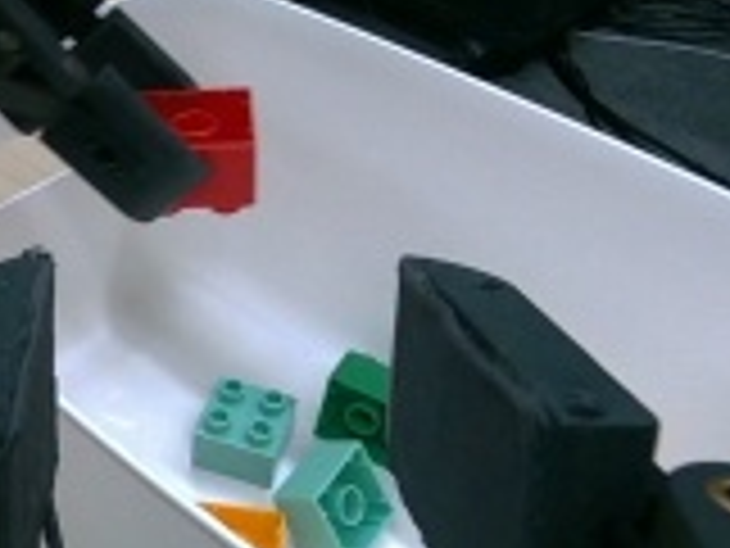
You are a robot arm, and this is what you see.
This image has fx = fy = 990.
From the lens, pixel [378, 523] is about 0.35 metres away.
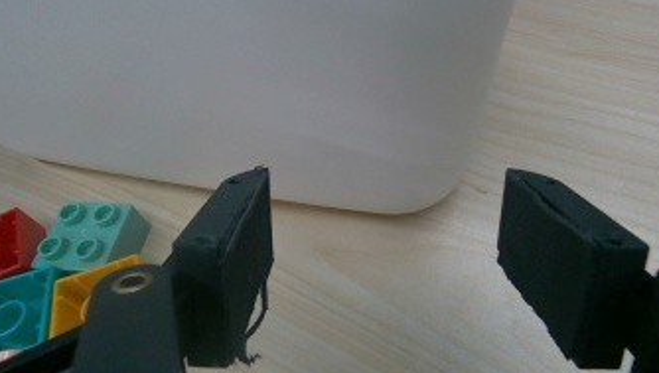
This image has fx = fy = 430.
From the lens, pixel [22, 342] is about 0.16 metres away.
